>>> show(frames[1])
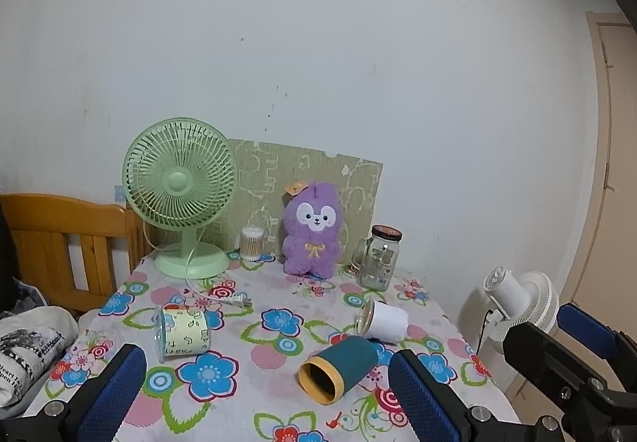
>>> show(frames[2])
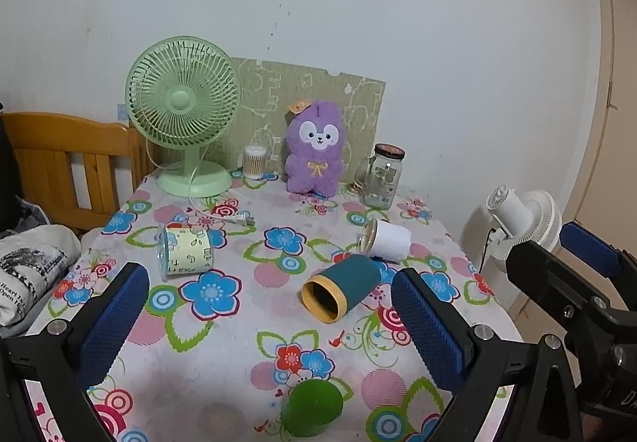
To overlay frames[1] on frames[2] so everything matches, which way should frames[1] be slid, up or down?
up

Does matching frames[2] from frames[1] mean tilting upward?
no

